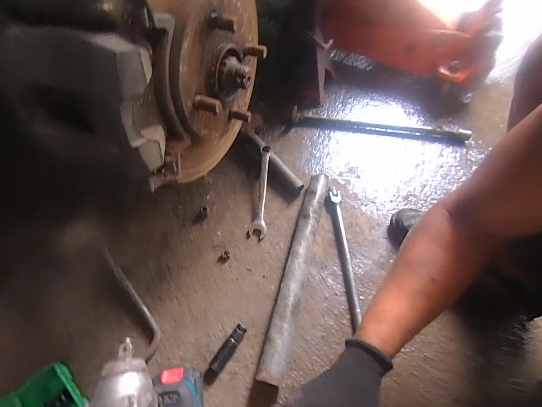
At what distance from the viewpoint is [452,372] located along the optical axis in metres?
0.462

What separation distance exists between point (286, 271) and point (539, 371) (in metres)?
0.444

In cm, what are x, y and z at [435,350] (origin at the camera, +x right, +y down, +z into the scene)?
(28.1, 25.1, 48.2)

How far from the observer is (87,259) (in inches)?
22.29

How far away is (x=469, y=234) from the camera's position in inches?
12.34

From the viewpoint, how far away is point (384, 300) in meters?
0.332

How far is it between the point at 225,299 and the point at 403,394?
329 mm

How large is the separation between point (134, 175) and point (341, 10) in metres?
0.673

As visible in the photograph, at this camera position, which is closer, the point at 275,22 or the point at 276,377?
the point at 276,377

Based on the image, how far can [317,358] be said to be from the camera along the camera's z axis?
0.469 metres

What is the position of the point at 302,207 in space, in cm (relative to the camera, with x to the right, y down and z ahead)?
(6.7, 1.0, 60.2)

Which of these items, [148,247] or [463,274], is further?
[148,247]

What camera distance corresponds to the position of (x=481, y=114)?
0.826 metres

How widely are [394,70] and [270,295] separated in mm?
837

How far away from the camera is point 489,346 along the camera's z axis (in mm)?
488

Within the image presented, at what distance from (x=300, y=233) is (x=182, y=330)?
274mm

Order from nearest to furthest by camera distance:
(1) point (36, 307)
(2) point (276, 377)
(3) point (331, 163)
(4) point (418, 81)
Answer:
(2) point (276, 377), (1) point (36, 307), (3) point (331, 163), (4) point (418, 81)

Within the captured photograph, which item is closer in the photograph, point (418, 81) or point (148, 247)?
point (148, 247)

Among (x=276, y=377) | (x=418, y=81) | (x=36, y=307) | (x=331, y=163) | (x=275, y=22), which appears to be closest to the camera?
(x=276, y=377)

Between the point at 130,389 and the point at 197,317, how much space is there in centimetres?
24.3

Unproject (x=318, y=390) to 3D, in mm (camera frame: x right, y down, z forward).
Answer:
(49, 190, 286)

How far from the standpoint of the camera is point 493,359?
47.5 cm

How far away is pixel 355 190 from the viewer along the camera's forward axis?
2.191ft
